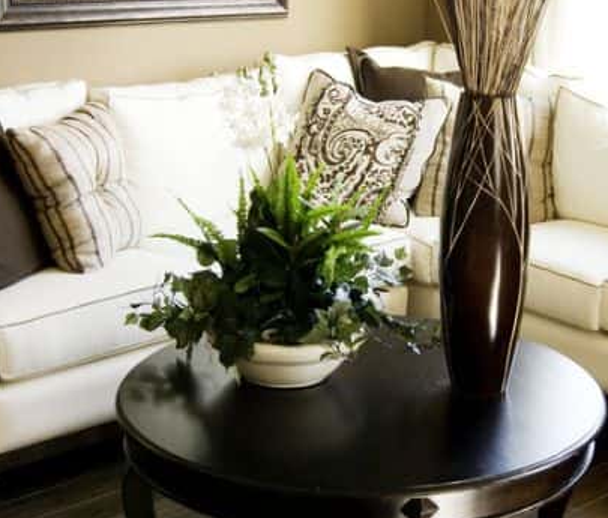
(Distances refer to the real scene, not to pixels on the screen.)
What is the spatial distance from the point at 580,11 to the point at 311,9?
1.02 m

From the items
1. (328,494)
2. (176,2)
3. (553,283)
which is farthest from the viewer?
(176,2)

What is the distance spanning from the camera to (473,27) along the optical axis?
8.51 ft

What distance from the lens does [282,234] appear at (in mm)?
2718

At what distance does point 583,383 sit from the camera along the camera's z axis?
9.57ft

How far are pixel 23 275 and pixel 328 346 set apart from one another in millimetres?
1143

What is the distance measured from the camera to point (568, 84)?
14.7ft

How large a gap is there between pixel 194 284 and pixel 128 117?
1.38 m

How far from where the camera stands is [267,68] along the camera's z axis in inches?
148

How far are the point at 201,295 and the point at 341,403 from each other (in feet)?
1.20

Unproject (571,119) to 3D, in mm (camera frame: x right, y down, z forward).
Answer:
(901, -471, 4400)

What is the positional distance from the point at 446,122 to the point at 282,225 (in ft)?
5.86

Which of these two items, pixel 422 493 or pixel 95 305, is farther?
pixel 95 305

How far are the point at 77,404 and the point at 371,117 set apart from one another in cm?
142

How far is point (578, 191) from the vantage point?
436cm

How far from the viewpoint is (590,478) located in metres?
3.62

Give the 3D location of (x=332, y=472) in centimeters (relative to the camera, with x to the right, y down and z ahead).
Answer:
(5, 39, 245)

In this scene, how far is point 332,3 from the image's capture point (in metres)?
5.12

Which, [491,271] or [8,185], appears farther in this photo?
[8,185]

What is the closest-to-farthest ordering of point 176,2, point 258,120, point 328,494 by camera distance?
1. point 328,494
2. point 258,120
3. point 176,2

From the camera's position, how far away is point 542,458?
2.53m

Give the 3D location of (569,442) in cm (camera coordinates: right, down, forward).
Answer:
(53, 36, 261)
